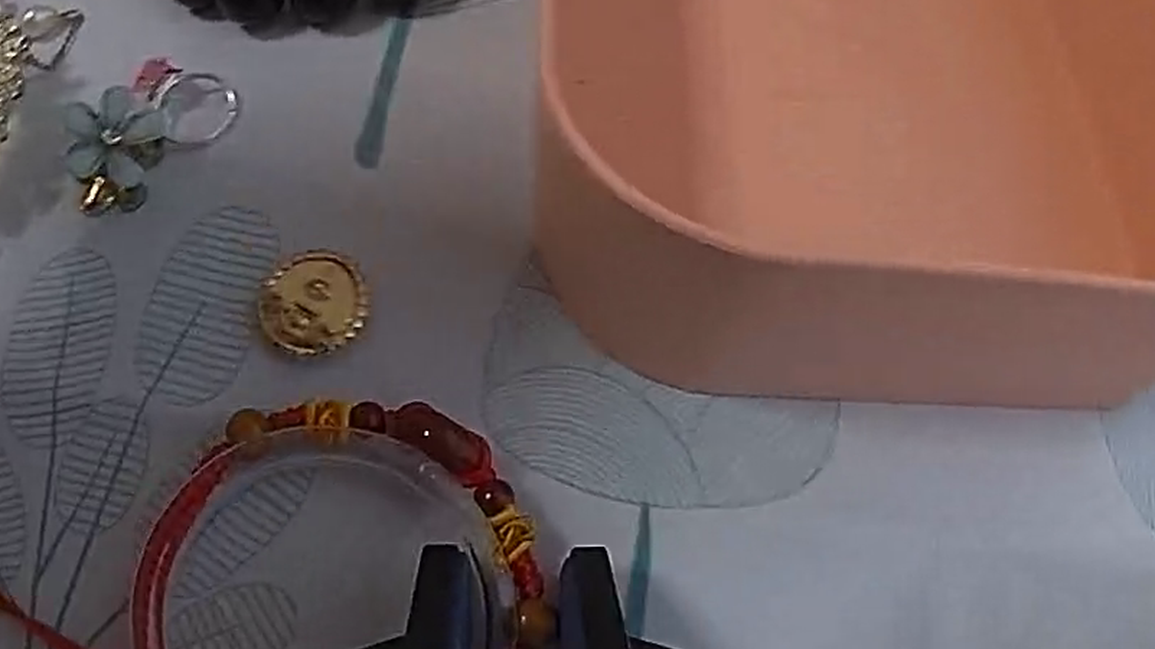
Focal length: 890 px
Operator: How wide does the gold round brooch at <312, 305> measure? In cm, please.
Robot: Side to side, the width of the gold round brooch at <312, 305> is about 1.9 cm.
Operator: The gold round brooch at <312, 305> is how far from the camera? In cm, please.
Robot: The camera is separated from the gold round brooch at <312, 305> by 14.6 cm.
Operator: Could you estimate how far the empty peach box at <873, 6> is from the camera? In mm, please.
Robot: The depth of the empty peach box at <873, 6> is 178 mm.
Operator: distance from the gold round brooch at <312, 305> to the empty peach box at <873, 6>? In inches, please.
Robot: The gold round brooch at <312, 305> and the empty peach box at <873, 6> are 5.5 in apart.
